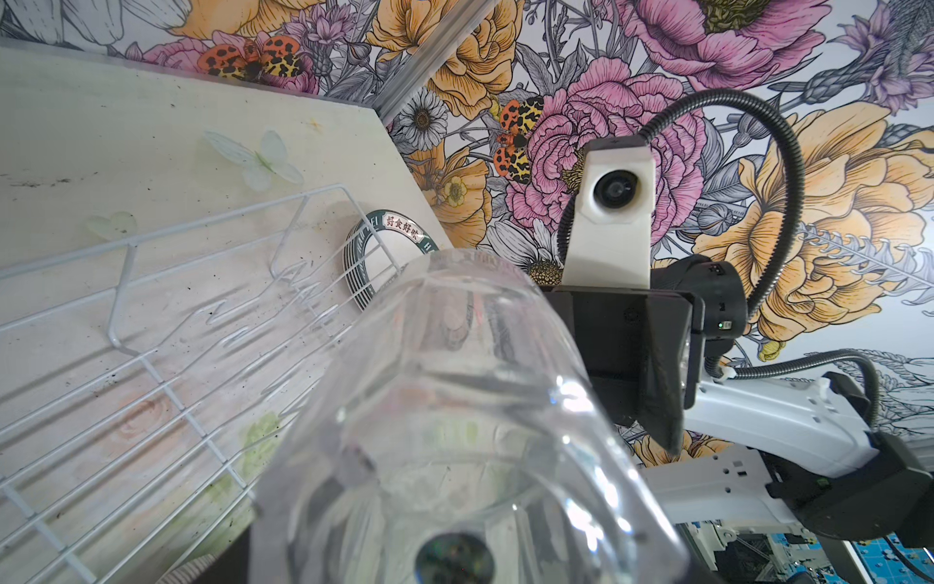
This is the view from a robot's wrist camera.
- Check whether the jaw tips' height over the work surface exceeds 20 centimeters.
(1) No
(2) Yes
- (2)
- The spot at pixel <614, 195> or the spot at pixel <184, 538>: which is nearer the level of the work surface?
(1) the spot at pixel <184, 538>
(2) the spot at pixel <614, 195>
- (1)
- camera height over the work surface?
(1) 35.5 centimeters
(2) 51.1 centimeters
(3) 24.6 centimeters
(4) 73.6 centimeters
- (1)
